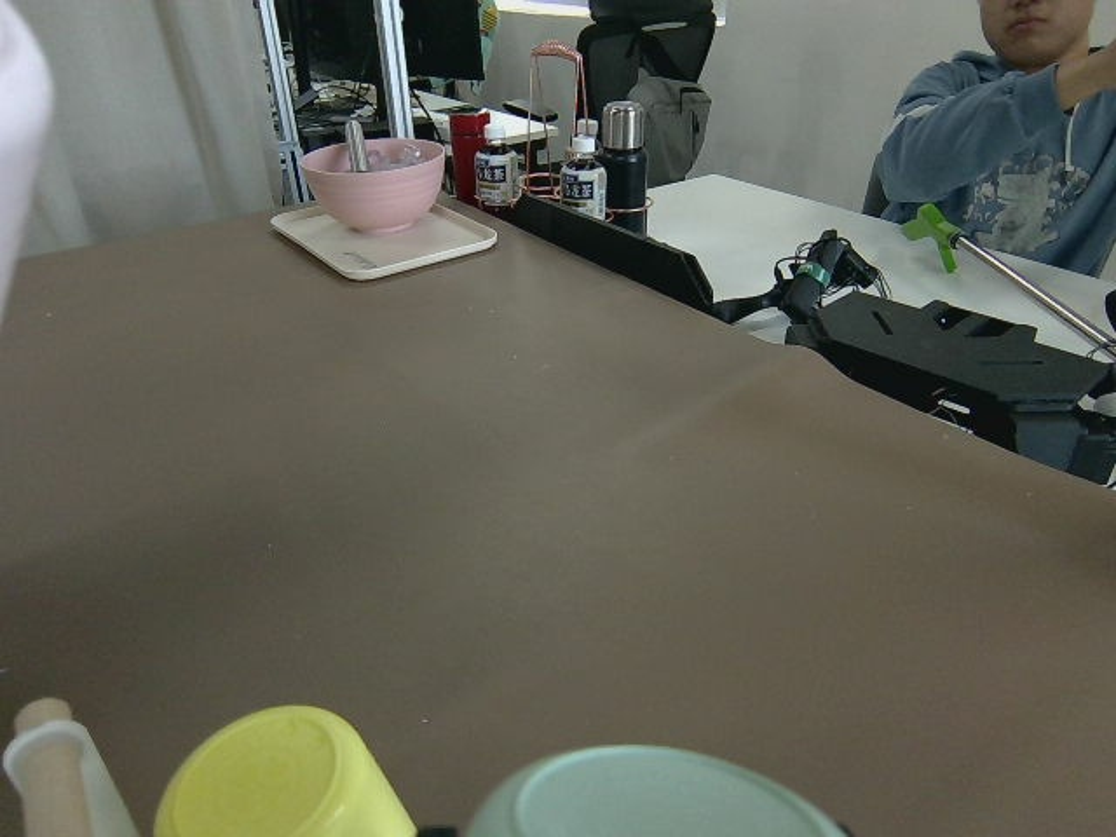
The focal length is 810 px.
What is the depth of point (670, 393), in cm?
71.8
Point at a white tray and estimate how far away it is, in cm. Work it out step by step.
Position in the image: (443, 234)
Edges: (297, 243), (494, 241)
Apparent size = sqrt((494 - 297)^2 + (243 - 241)^2) = 197 px
Actual size: about 26.3 cm
Depth = focal length * actual size / apparent size = 810 * 26.3 / 197 = 108.1 cm
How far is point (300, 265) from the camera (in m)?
1.027
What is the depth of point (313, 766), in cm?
21.9
